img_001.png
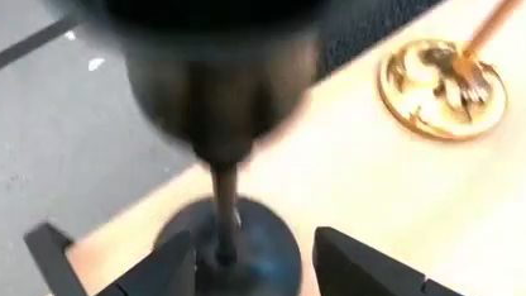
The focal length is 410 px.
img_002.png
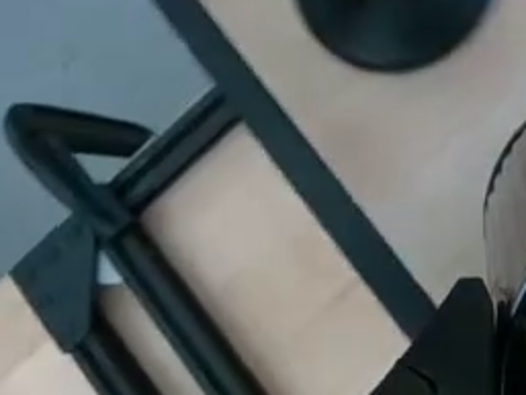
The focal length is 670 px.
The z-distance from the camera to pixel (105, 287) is 421 millimeters.
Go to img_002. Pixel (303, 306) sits 381 millimeters from the camera.
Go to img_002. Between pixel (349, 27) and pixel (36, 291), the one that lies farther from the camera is pixel (36, 291).
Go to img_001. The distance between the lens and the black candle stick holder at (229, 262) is 164 millimeters.
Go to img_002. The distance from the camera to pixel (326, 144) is 221 millimeters.
